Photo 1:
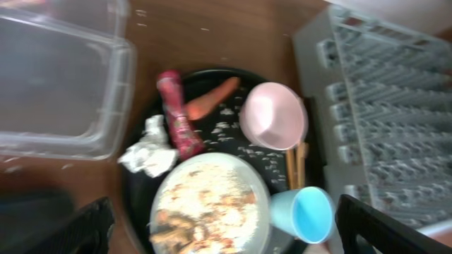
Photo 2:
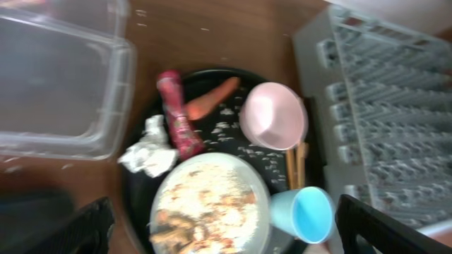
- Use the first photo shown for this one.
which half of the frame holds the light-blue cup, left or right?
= right
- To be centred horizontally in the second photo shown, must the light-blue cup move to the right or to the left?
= left
